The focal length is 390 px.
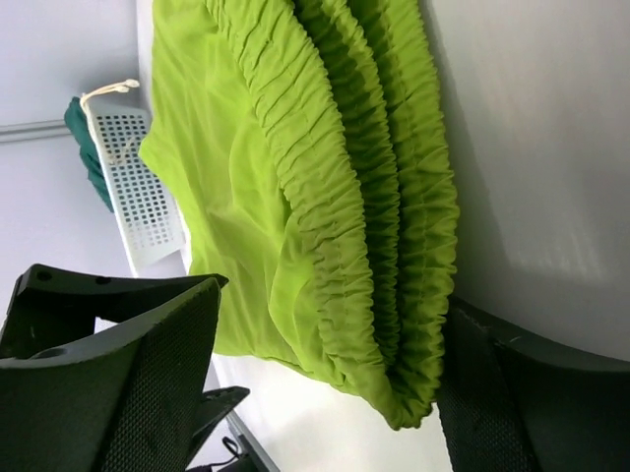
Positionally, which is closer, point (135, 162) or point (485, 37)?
point (485, 37)

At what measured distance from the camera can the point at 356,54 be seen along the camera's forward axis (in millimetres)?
119

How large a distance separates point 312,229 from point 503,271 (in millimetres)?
68

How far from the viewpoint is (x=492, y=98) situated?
4.56 inches

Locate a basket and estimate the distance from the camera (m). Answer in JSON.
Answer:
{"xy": [138, 187], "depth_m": 0.760}

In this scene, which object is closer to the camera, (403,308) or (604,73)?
(604,73)

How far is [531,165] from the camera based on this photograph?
11.3cm

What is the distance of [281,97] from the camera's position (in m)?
0.12

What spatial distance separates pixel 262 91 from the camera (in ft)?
0.40

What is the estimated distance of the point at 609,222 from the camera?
3.92 inches

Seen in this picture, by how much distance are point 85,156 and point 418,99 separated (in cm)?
88.5

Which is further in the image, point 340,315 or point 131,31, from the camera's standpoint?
point 131,31

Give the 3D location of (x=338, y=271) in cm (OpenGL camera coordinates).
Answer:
(-0.1, -0.9, -12.2)

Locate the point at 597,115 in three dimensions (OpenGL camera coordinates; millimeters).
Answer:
(65, 34, -95)

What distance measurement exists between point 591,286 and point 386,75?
3.57 inches

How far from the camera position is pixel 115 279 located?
0.26 meters

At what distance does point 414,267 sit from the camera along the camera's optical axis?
0.13m

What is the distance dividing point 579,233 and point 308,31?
10.8cm
